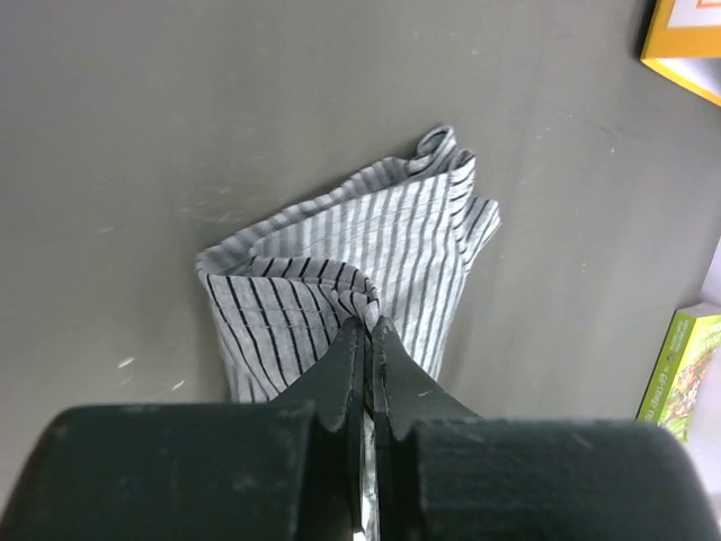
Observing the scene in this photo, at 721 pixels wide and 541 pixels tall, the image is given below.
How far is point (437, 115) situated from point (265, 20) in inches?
3.41

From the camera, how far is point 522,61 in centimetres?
22.0

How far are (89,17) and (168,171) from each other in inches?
1.71

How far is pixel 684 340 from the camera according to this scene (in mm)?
503

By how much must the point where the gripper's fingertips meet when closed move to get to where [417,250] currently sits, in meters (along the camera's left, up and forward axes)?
(-0.021, 0.028, 0.041)

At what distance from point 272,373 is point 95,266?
66mm

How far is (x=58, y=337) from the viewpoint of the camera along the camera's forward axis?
0.132 metres

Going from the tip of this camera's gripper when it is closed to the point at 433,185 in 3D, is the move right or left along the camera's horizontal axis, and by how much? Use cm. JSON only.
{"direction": "right", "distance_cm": 2.7}

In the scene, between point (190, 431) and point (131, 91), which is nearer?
point (190, 431)

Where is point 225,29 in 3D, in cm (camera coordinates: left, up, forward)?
(4.3, 7.4, 13.4)

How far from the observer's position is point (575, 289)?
0.332 m

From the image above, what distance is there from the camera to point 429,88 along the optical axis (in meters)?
0.190

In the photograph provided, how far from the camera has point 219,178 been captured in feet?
0.481

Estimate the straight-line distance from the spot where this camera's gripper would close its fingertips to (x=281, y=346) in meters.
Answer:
0.031

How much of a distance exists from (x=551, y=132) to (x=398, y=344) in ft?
0.646

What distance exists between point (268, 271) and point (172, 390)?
2.25 inches

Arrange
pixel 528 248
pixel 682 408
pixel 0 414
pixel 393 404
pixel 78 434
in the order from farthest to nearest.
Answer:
pixel 682 408 > pixel 528 248 > pixel 0 414 > pixel 393 404 > pixel 78 434

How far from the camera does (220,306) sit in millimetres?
147

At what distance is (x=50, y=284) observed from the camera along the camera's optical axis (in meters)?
0.126

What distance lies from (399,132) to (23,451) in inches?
6.86

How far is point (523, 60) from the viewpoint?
0.220 meters

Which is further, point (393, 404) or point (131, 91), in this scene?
point (131, 91)

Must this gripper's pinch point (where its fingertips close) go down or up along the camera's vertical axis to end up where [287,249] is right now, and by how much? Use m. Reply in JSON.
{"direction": "up", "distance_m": 0.027}

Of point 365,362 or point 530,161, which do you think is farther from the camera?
point 530,161

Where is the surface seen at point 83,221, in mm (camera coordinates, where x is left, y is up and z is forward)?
(82, 14, 127)

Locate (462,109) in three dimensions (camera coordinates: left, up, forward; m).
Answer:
(-0.045, 0.076, 0.205)

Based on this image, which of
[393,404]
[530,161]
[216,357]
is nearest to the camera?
[393,404]
